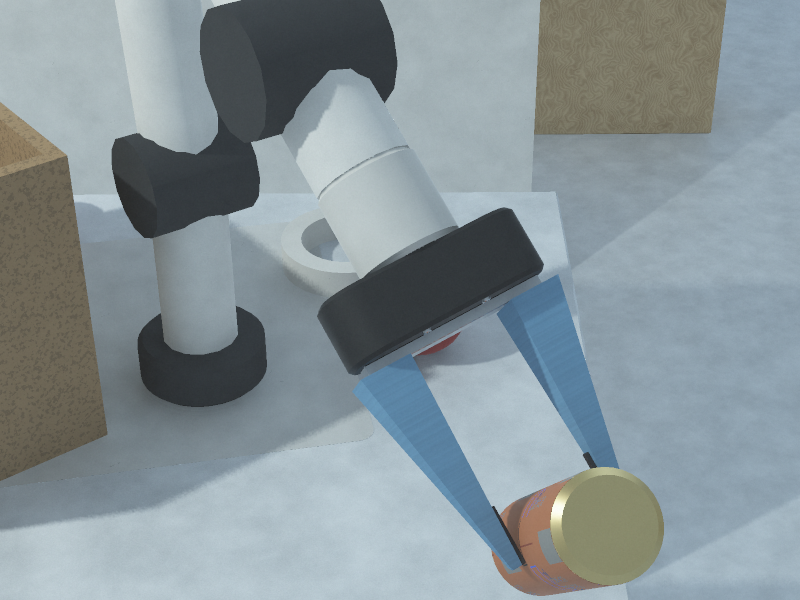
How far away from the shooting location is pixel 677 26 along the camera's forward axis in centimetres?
332.3

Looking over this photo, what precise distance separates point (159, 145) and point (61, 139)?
0.75 meters

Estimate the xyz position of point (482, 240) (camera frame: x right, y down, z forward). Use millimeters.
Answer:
(41, -29, 740)

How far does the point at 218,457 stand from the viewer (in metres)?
1.03

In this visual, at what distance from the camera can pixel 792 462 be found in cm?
248.2

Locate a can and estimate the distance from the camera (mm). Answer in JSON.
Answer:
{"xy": [583, 533], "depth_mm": 672}

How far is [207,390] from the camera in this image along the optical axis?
1067 mm

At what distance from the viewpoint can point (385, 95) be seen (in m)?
0.78

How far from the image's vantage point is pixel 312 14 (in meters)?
0.74

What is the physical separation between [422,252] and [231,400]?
0.38 meters

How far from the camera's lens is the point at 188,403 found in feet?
3.52

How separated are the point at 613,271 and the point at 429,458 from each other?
2.29 meters

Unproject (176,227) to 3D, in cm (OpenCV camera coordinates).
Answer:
(-14.9, -4.8, 100.7)

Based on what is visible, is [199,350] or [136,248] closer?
[199,350]

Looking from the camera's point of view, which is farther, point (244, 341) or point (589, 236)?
point (589, 236)

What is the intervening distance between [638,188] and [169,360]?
231.1cm

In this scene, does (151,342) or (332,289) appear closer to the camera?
(151,342)

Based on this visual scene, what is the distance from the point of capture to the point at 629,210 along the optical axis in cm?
317.8
